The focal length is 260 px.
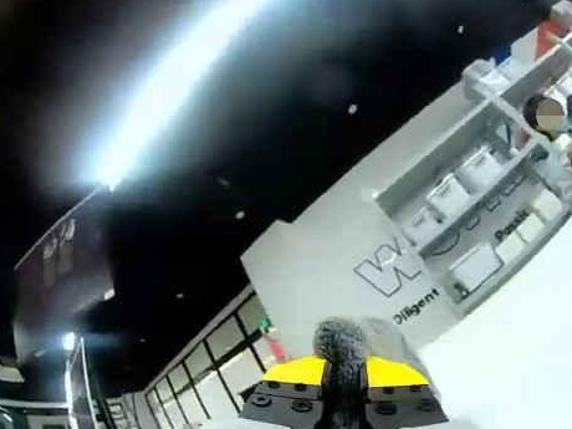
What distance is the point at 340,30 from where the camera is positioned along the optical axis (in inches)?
64.80

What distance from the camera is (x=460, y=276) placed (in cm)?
167.4

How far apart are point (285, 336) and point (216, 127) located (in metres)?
2.210

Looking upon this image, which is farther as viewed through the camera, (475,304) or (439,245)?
(439,245)

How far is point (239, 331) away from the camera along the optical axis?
385.3 cm

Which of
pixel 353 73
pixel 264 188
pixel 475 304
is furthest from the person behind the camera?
pixel 264 188

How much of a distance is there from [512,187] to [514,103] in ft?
3.138

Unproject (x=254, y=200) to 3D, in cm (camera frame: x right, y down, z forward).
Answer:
(-32.9, -14.2, 271.6)

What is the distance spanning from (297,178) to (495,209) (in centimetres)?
204.2

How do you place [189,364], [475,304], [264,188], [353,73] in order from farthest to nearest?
[189,364], [264,188], [353,73], [475,304]

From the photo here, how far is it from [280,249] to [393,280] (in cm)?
136.2

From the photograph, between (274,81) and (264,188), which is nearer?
(274,81)

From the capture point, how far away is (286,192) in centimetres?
284.9

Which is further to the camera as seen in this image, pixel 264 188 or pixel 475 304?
pixel 264 188

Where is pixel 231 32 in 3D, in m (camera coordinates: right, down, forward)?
(-0.409, -1.165, 1.386)

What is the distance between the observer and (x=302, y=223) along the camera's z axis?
3113 millimetres

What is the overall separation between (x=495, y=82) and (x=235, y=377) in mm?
5256

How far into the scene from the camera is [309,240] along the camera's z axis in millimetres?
2989

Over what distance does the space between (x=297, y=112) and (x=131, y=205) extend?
161.9 cm

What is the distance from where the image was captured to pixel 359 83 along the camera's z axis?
7.004 feet

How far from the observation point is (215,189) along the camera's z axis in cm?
235.9

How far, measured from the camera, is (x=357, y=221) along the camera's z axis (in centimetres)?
274.8

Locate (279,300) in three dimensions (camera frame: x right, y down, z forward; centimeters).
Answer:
(-9.7, 97.0, 290.2)
